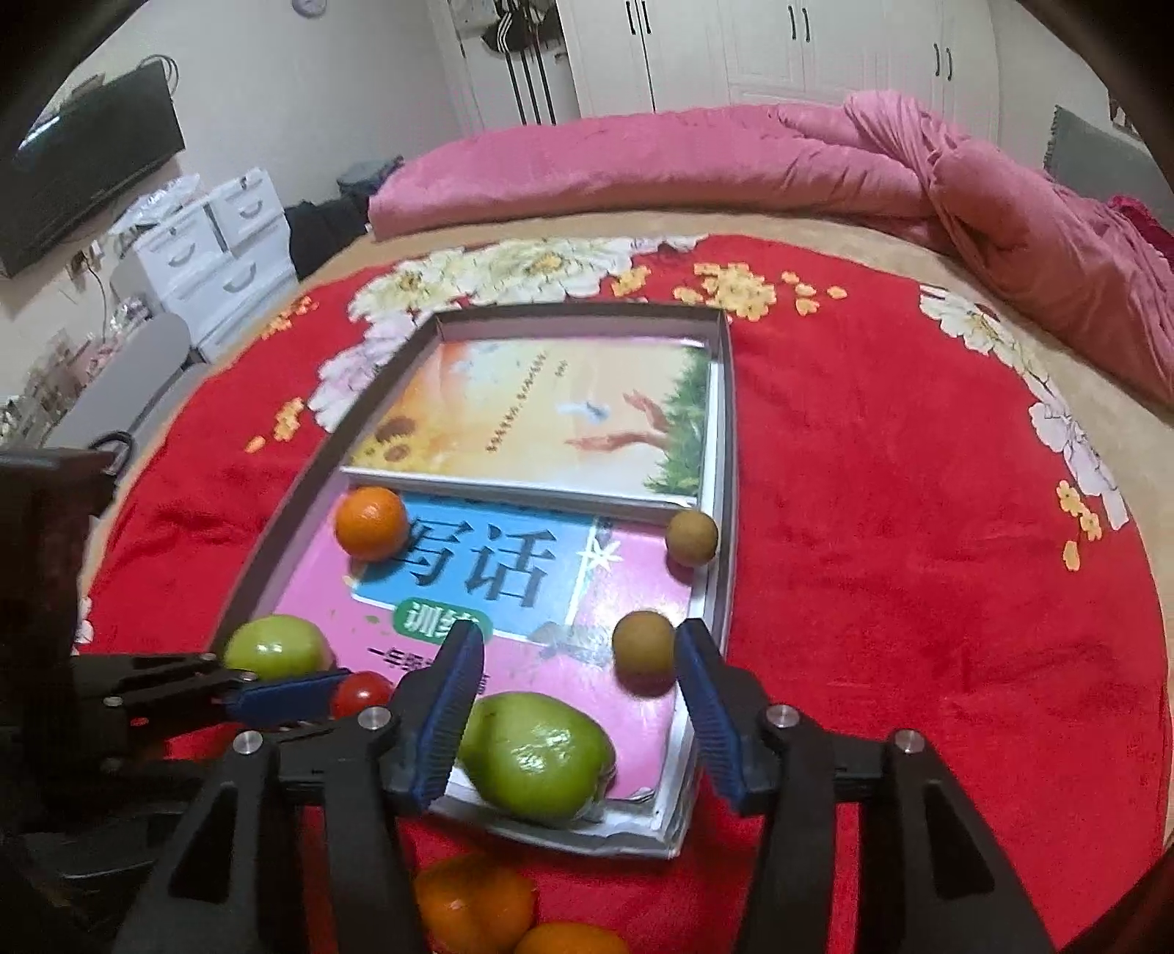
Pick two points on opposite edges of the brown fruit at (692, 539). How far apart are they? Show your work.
Actual size ≈ 2.4 cm
Edges: (692, 509), (692, 567)
Size in the image = 567 − 509 = 58 px
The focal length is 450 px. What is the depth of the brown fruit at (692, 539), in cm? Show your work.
Depth = focal length × actual size ÷ size in the image = 450 × 2.4 ÷ 58 = 18.6 cm
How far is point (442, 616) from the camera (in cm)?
19.2
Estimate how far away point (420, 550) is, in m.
0.215
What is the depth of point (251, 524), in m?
0.259
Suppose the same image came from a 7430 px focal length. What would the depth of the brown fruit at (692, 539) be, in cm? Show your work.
Depth = focal length × actual size ÷ size in the image = 7430 × 2.4 ÷ 58 = 307.4 cm
